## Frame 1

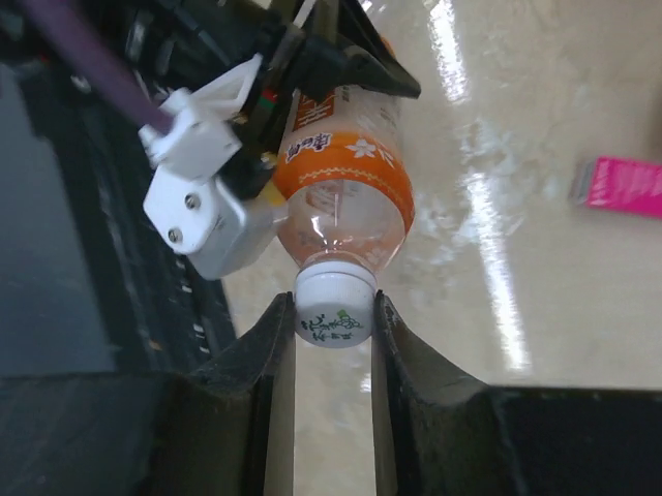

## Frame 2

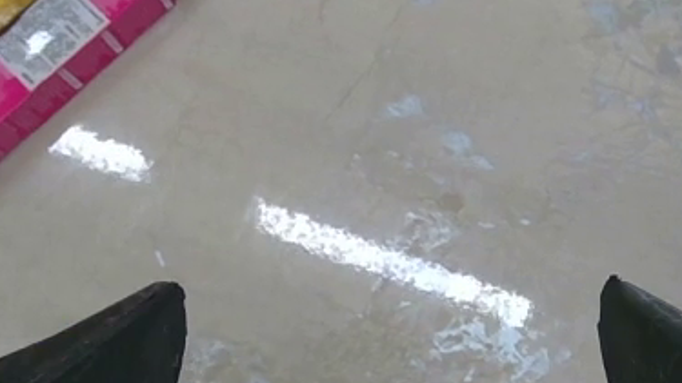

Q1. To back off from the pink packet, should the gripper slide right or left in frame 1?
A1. Left.

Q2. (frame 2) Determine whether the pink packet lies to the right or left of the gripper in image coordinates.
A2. Left.

